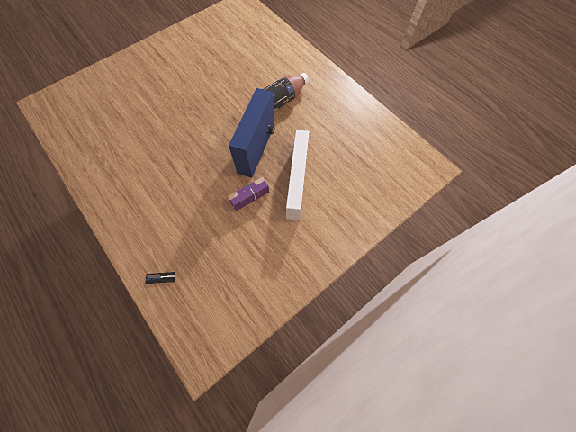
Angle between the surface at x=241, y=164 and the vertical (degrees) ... 0 deg
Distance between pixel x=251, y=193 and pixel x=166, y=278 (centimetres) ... 26.6 centimetres
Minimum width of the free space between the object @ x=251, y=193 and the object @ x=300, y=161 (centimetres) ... 5.0 centimetres
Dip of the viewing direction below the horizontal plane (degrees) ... 68 deg
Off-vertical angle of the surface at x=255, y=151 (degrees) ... 0 deg
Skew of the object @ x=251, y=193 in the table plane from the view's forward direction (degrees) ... 57 deg
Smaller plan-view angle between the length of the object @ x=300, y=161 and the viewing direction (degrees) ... 6 deg
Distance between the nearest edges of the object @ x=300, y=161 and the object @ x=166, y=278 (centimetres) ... 27.8 centimetres
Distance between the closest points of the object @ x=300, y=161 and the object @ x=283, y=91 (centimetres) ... 11.2 centimetres
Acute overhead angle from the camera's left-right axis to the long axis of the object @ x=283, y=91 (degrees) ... 38 deg
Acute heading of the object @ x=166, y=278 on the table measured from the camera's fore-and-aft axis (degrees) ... 86 deg
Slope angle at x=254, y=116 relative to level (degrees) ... 0 deg
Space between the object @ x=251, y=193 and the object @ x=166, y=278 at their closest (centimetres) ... 19.3 centimetres
